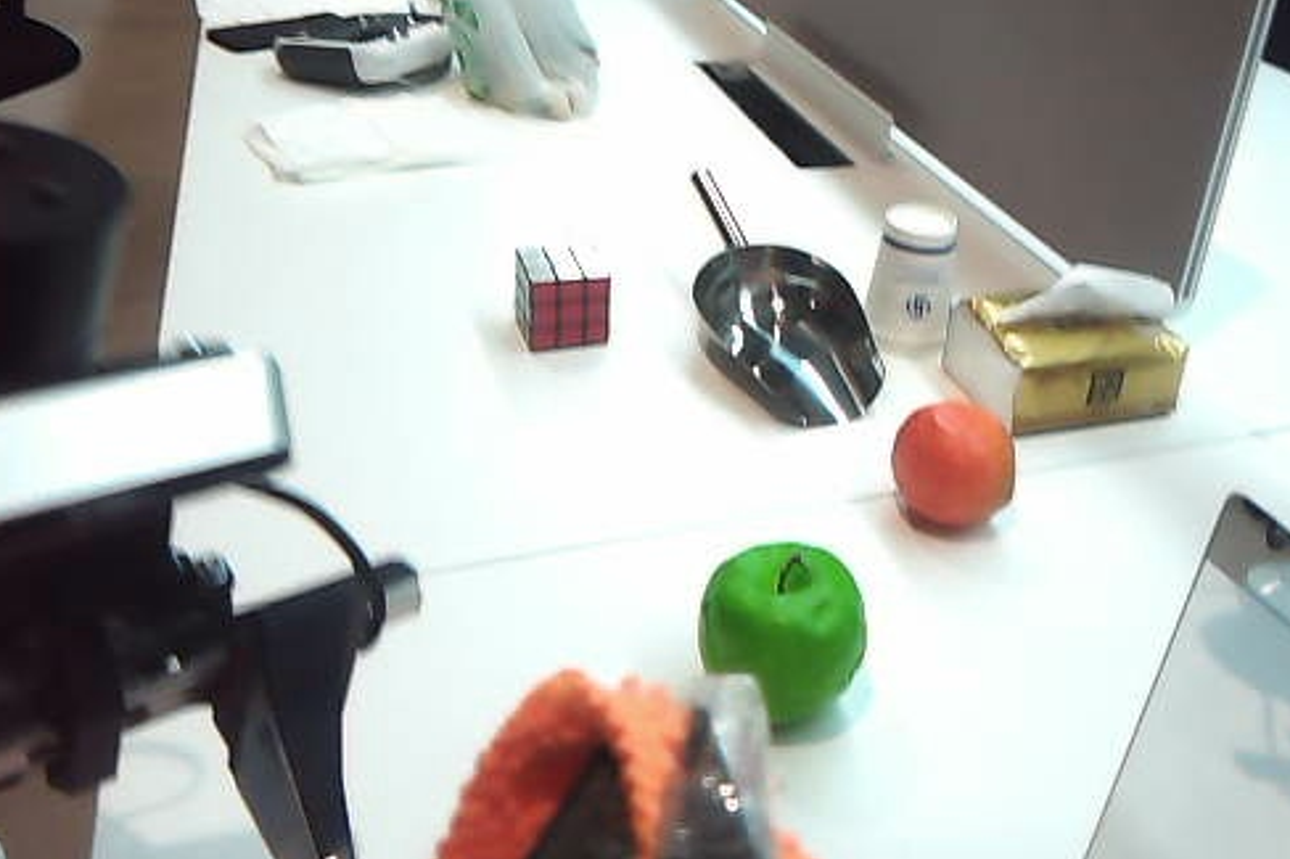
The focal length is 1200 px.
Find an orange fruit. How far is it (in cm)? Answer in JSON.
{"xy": [955, 450], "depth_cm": 68.0}
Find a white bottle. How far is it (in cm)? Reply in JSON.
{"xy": [908, 305], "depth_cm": 88.5}
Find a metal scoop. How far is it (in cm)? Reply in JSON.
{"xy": [789, 334], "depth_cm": 85.2}
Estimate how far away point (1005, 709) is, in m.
0.591
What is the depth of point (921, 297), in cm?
88.2
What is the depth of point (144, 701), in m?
0.292
